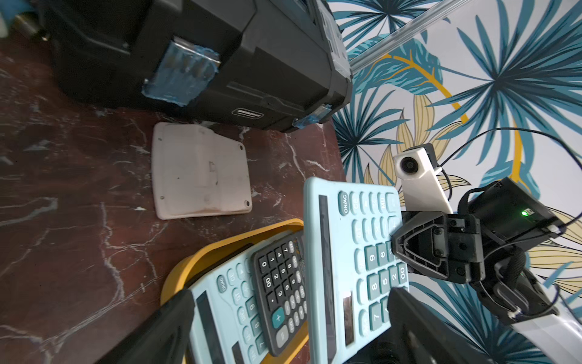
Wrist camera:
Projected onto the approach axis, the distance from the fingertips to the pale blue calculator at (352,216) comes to 2.9 inches.
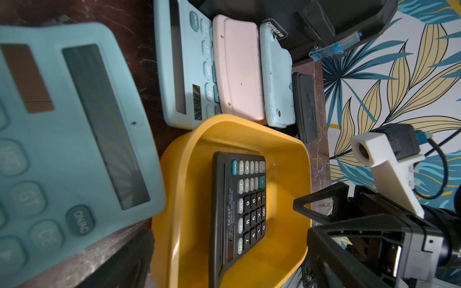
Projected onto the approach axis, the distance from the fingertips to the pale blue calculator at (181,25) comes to 4.6 inches.
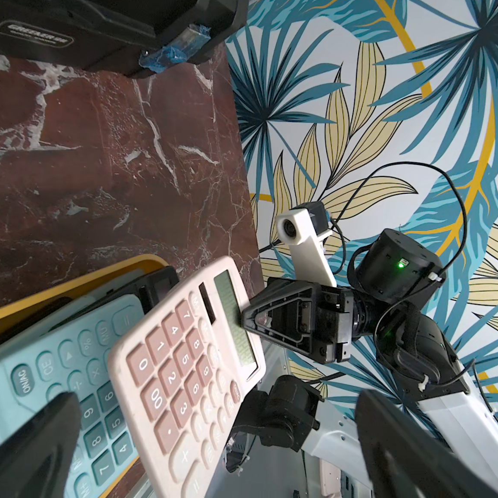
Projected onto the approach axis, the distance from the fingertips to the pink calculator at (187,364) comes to 3.0 inches.
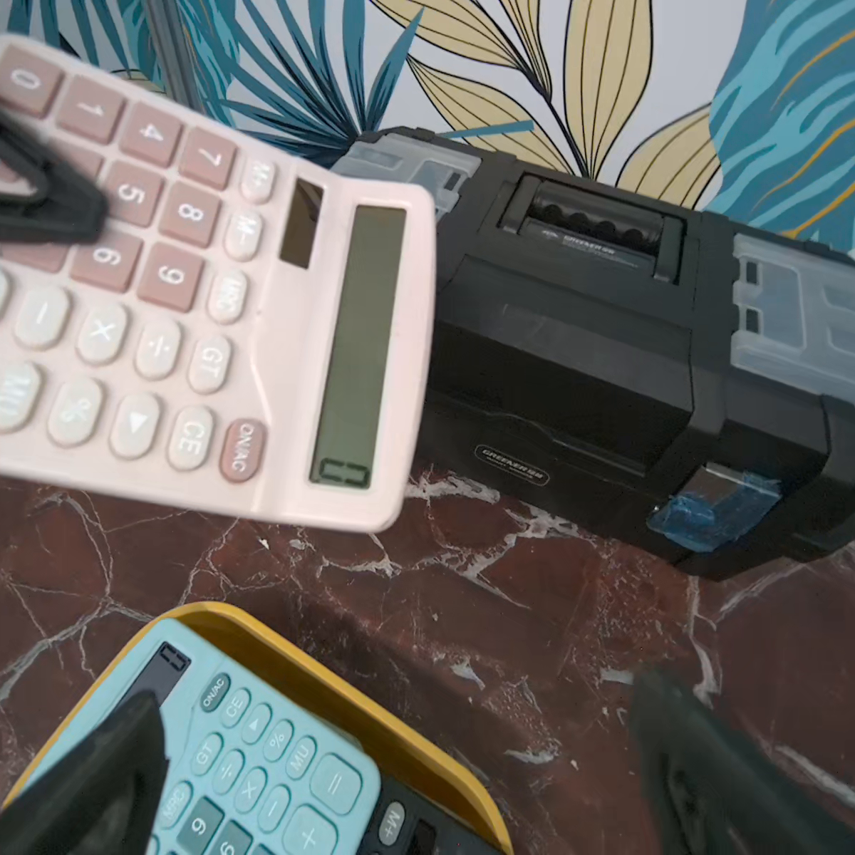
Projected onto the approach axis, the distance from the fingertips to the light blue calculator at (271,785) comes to 2.8 inches.
